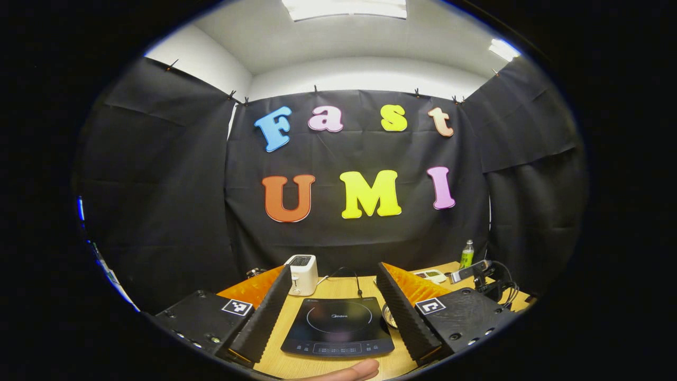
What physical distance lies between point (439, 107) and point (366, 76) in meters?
0.818

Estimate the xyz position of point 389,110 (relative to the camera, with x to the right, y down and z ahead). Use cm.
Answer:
(37.2, -68.3, 105.8)

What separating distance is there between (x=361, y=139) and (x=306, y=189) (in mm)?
495

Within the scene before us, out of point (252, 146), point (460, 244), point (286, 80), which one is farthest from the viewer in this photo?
point (286, 80)

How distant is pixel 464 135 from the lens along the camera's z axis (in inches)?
37.31

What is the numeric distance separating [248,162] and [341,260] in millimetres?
896

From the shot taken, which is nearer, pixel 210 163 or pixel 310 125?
pixel 210 163

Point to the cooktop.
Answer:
[337,325]

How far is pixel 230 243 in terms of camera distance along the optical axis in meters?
0.840

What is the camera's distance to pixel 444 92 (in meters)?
1.143

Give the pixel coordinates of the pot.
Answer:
(389, 315)

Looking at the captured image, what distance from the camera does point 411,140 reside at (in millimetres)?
1024

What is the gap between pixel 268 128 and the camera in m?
1.037

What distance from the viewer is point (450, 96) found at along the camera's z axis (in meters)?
1.118

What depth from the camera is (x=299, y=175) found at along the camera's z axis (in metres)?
0.972

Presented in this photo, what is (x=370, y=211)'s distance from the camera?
94.7 centimetres

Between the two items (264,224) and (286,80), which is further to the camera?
(286,80)

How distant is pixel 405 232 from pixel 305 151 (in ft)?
2.690

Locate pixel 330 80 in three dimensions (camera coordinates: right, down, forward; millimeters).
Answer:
(-72, -1306, 1376)
